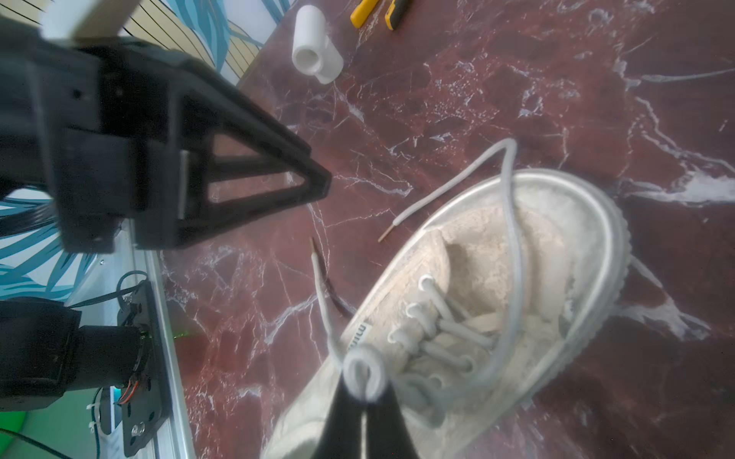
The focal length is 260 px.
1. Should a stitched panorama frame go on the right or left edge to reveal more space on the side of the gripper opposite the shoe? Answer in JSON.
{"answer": "left"}
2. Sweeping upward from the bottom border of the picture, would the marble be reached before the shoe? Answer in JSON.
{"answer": "no"}
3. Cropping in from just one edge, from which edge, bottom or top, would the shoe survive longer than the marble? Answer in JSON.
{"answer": "top"}
